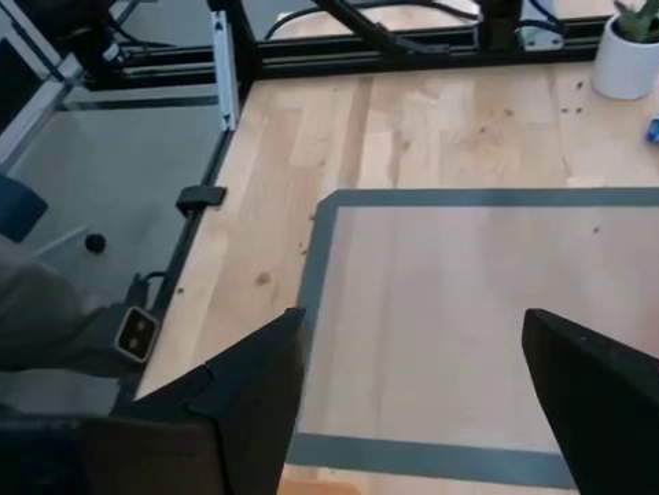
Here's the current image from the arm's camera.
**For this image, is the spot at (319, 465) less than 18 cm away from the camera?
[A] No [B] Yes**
A

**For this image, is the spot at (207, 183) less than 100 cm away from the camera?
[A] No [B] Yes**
B

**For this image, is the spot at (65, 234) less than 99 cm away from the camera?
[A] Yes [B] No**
B

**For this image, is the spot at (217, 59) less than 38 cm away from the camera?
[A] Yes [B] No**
B

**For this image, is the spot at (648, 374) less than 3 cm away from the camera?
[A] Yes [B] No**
B

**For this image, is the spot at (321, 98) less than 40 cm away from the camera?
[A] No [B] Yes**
A

